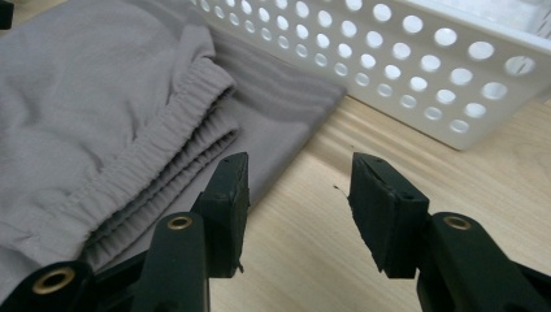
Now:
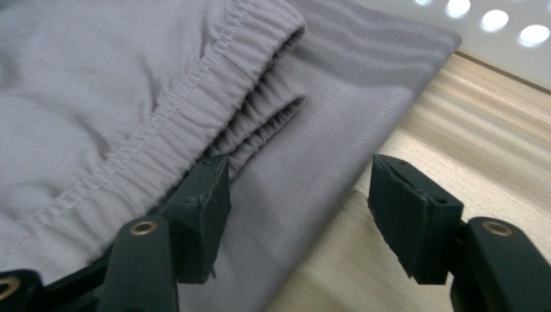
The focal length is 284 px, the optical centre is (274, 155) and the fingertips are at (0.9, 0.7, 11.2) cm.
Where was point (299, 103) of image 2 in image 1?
[233, 134]
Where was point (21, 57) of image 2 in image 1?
[41, 102]
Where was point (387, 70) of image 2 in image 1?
[296, 111]
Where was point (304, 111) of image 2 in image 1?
[239, 138]
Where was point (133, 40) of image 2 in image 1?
[122, 90]
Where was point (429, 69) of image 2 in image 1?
[322, 110]
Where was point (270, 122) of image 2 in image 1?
[214, 147]
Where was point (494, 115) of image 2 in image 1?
[371, 141]
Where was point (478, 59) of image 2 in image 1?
[363, 101]
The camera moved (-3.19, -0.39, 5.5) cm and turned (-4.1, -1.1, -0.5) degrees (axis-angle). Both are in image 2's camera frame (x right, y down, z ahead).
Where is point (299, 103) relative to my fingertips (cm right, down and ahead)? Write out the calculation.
Same point in image 1: (233, 134)
Lens distortion: small
Without the rotation = (233, 134) rotated by (4.1, 1.1, 0.5) degrees = (239, 113)
Disparity in x = 239 - 299 = -60 px
Pixels from centre = 239 - 274 = -35 px
Depth = (focal length × move right - pixels from centre × move ahead) / disparity = (284 × (-3.19) - (-35) × 5.5) / (-60) = (-905.96 - (-192.5)) / (-60) = -713.46 / (-60) = 11.9 cm
Right of the camera = (x - centre x) × depth / focal length = (299 - 274) × 11.9 / 284 = 1.0 cm
Down from the camera = (y - centre y) × depth / focal length = (103 - 155) × 11.9 / 284 = -2.2 cm
Offset = (right, down, depth) - fingertips = (1.0, -2.2, 11.9) - (0.9, 0.7, 11.2) = (0.1, -2.9, 0.7) cm
Between the fingers? no
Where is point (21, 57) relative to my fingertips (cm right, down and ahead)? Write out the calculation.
Same point in image 1: (41, 102)
Lens distortion: small, but the point shifts too little to triangulate reliably
Depth ≈ 13.6 cm
Right of the camera ≈ -12.3 cm
Down from the camera ≈ -4.7 cm
Offset = (right, down, depth) - fingertips = (-12.3, -4.7, 13.6) - (0.9, 0.7, 11.2) = (-13.2, -5.4, 2.4) cm
Between the fingers? no
